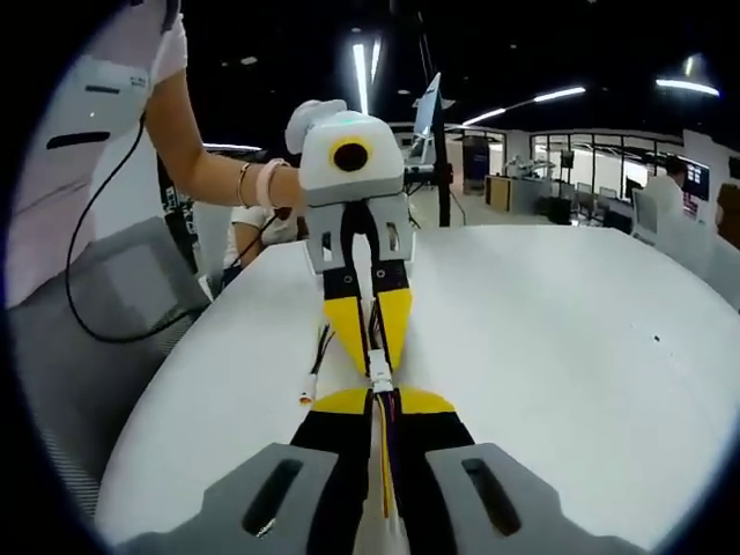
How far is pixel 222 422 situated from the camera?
5.53 inches

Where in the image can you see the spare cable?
(313, 370)

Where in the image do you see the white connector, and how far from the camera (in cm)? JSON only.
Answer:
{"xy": [379, 375], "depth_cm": 13.3}

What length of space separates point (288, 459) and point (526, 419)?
15.9 centimetres

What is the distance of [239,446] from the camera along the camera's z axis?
0.406ft

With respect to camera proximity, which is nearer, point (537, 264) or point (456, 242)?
point (537, 264)

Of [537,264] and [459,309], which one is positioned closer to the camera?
[459,309]

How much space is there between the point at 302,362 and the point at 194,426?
0.395ft

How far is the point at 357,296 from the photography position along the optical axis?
0.153 m

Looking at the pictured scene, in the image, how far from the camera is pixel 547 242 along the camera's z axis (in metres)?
0.458

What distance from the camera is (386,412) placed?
0.111 metres

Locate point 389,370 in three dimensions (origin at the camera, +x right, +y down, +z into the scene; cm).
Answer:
(0.7, 5.2, 13.6)

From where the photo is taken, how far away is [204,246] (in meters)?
0.859

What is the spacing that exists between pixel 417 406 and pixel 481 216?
4624mm

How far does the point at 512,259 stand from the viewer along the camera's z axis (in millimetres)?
383

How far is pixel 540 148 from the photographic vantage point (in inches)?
192.16

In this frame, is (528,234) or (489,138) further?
(489,138)

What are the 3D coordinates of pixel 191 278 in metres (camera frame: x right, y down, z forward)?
(-0.300, -0.006, 0.310)

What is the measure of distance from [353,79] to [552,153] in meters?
5.163
